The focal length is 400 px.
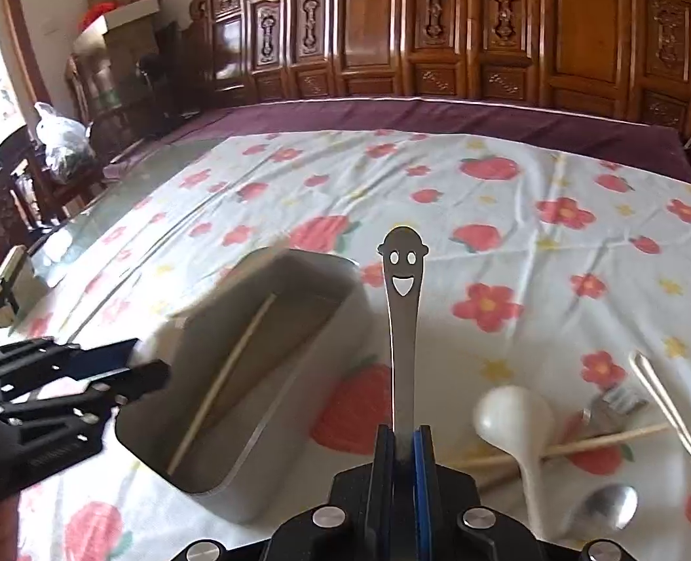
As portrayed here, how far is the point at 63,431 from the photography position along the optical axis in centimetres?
13.5

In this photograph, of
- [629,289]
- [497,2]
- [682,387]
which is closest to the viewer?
[682,387]

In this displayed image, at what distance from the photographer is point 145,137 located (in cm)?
160.9

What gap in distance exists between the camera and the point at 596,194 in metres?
0.422

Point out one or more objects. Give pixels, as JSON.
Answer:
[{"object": "steel spoon", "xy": [403, 317]}]

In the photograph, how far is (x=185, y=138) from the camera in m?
1.408

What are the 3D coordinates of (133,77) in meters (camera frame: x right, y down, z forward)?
(-1.043, -1.006, 1.581)

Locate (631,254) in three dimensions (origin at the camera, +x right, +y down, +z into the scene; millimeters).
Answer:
(283, -36, 331)

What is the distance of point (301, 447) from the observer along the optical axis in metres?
0.258

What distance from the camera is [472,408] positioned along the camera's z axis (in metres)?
0.254

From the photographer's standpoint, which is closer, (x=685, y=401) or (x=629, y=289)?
(x=685, y=401)

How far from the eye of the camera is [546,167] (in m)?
0.486

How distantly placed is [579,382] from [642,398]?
52 millimetres

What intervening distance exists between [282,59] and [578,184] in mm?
1362

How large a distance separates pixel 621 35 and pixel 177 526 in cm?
133.8

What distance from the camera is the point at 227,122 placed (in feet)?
4.667

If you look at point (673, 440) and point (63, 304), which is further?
point (63, 304)

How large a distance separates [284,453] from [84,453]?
13.4cm
